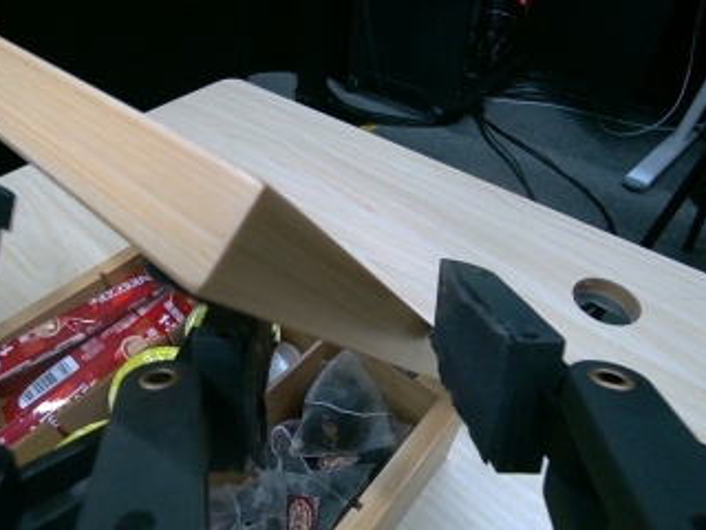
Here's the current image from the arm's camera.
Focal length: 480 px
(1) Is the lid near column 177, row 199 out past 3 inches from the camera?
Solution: No.
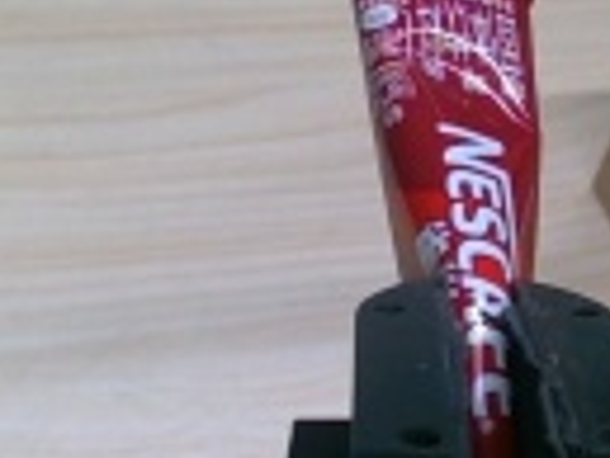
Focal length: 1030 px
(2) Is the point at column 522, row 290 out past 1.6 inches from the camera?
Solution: Yes.
